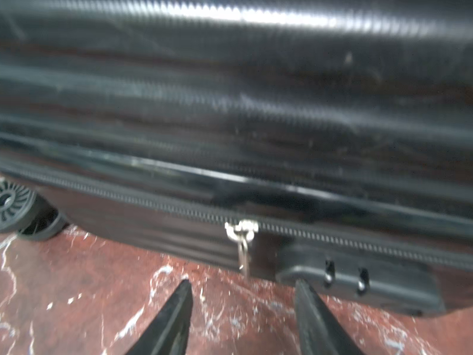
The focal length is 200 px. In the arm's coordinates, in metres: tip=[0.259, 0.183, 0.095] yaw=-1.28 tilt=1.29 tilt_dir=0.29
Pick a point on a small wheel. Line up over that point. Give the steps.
Small wheel: pixel (9, 207)
Where the gripper would land: (242, 333)
Offset right in the image ~ -0.204 m
Offset up in the image ~ 0.071 m
Image right, in the arm's axes = (cos(yaw), sin(yaw)) = (cos(-1.28), sin(-1.28)) = (0.287, -0.958)
Image up, in the arm's axes = (-sin(yaw), cos(yaw)) = (0.958, 0.287)
Move = offset right * image right + offset up * image up = -0.204 * (0.287, -0.958) + 0.071 * (0.958, 0.287) = (0.009, 0.216) m
New position = tip + move = (0.259, 0.183) + (0.009, 0.216) = (0.268, 0.399) m
Distance to move = sqrt(0.009**2 + 0.216**2) = 0.216 m
Lined up already (within 0.02 m)? 0.216 >= 0.02, so no
